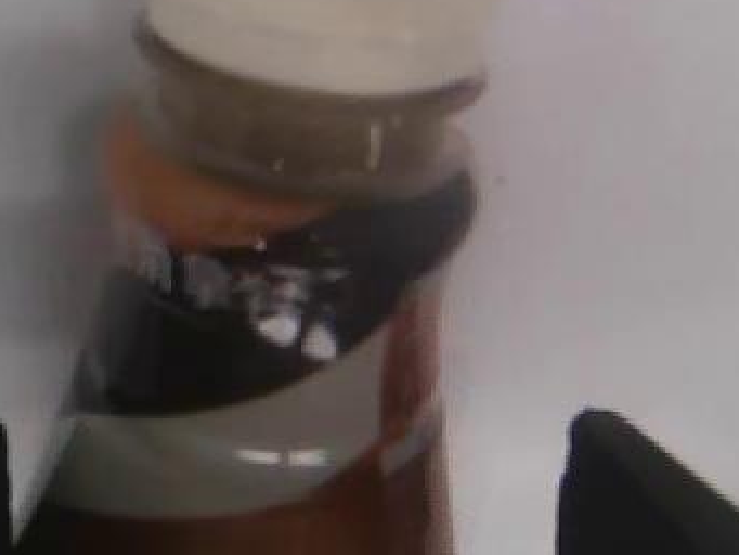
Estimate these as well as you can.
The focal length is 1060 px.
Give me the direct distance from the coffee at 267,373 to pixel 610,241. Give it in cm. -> Close to 6.4 cm.
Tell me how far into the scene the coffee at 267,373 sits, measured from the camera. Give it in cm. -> I'd say 9.9 cm.
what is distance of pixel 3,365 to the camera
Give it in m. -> About 0.149 m from the camera.
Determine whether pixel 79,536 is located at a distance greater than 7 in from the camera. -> No
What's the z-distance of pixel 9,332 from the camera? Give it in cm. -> Maybe 14.6 cm.
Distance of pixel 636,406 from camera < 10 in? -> Yes
